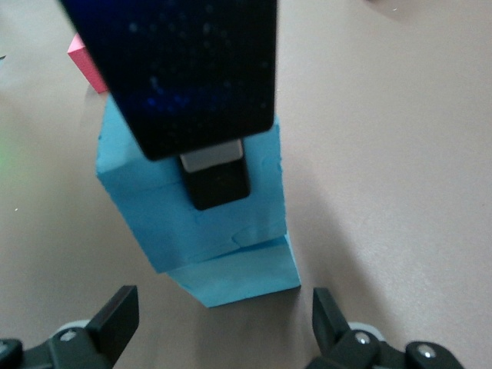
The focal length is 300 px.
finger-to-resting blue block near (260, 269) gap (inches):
0.9
